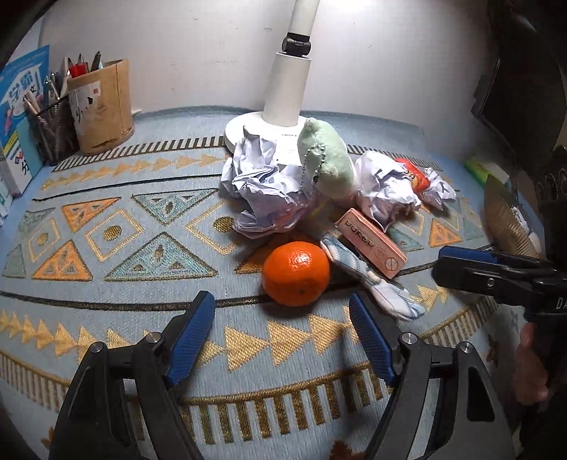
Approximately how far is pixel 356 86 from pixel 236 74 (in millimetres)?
201

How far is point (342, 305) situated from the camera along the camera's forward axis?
0.465 ft

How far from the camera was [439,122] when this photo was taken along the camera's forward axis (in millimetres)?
362

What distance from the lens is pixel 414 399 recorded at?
41 mm

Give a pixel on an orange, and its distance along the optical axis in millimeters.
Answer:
(296, 273), 112 millimeters

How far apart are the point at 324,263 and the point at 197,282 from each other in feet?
0.27

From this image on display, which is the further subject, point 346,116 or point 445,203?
point 346,116

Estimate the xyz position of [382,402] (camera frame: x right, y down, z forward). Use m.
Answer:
(0.066, 0.108, 0.099)

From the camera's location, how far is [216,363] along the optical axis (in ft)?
0.34

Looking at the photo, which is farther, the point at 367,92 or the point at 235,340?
the point at 367,92

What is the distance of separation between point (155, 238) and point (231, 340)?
0.10m

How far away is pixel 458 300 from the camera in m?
0.16

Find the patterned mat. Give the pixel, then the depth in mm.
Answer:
(106, 283), 116 mm

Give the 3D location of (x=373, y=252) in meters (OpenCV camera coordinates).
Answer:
(0.063, 0.011, 0.140)

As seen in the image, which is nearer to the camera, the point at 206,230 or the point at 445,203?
the point at 206,230

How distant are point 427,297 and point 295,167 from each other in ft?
0.52

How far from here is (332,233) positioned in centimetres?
18.2

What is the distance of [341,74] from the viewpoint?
0.906 ft

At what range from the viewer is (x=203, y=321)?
9.8cm
